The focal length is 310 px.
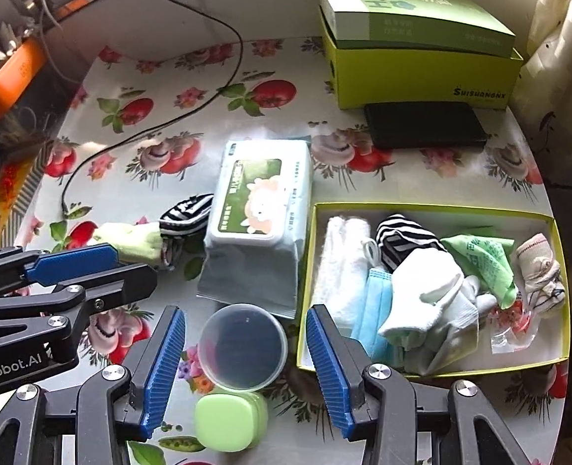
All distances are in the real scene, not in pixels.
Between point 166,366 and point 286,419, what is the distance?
207 mm

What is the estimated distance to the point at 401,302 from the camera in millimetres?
210

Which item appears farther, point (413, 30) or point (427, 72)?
point (427, 72)

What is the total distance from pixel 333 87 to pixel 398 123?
119 millimetres

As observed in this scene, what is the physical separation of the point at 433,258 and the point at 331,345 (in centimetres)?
17.5

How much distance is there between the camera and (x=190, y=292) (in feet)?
1.01

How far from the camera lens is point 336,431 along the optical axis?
0.759 ft

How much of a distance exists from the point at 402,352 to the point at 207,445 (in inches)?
6.90

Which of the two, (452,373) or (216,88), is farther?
(216,88)

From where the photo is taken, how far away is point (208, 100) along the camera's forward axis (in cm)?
44.1

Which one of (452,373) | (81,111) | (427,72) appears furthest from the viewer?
(81,111)

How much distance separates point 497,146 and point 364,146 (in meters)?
0.20

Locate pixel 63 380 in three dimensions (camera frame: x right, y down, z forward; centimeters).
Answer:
(-27.7, 19.3, 28.0)

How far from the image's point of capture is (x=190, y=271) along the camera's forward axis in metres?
0.32

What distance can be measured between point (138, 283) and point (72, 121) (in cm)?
47.3

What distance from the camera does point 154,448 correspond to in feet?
0.78

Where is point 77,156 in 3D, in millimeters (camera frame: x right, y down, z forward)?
(-358, -136, 430)

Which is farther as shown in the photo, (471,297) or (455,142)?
(455,142)

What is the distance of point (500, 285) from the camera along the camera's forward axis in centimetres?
21.9

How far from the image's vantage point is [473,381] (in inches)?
8.92

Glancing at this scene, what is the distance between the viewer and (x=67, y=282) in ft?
0.36

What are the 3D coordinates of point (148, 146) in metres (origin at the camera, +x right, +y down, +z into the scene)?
(-0.206, -0.132, 0.417)

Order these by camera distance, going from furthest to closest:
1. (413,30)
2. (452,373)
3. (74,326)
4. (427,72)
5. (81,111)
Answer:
(81,111), (427,72), (413,30), (452,373), (74,326)
